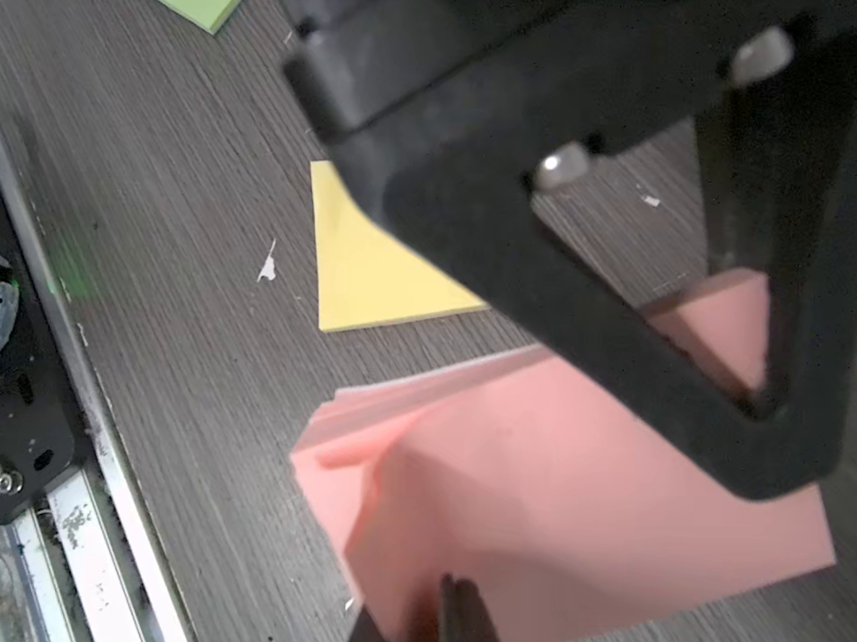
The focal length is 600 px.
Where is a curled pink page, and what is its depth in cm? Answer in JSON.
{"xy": [485, 470], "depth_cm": 9.0}
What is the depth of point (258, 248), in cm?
29.7
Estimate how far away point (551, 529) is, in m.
0.094
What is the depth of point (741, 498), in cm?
9.0
